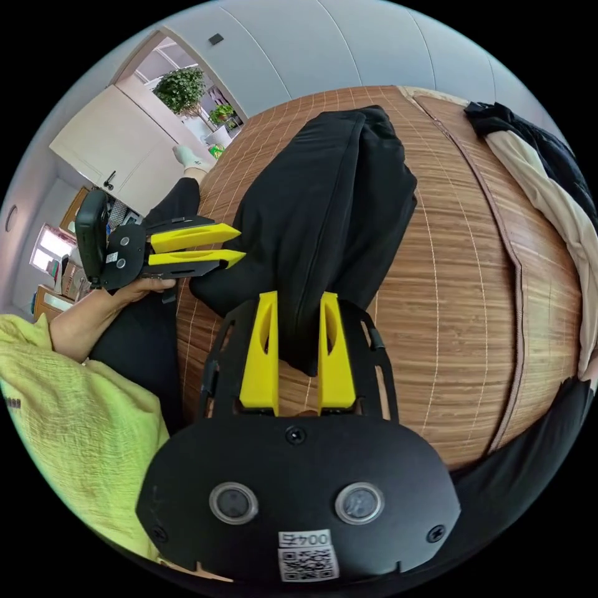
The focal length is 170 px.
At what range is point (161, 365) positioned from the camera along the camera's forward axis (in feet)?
0.840

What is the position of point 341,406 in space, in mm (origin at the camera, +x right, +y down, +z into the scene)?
(16, 40, 60)

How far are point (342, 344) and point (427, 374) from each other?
0.441 feet

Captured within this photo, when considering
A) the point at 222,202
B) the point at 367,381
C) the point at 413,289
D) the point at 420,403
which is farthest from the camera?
the point at 222,202

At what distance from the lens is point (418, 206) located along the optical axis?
18.8cm

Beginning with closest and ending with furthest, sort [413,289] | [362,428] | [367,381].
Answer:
[362,428] → [367,381] → [413,289]

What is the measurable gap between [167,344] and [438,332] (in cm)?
43.6

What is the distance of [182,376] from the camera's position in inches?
11.14

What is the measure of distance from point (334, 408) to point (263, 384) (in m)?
0.030

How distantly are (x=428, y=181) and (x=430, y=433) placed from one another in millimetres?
340

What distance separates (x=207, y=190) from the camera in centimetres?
43.7

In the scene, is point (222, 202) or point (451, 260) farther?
point (222, 202)

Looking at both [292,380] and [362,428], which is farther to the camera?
[292,380]

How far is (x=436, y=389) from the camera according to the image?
0.132 m

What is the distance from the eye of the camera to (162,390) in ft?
0.793

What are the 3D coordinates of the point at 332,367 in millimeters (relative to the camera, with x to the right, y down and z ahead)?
(14, 28, 72)

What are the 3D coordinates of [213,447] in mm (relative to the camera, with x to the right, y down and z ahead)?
(-27, 45, 39)

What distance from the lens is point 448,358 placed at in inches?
5.33

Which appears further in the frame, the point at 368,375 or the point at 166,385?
the point at 166,385

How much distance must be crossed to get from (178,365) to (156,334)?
0.078 meters

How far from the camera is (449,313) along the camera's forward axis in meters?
0.147

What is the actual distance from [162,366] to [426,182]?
561 millimetres

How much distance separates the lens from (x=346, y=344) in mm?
82
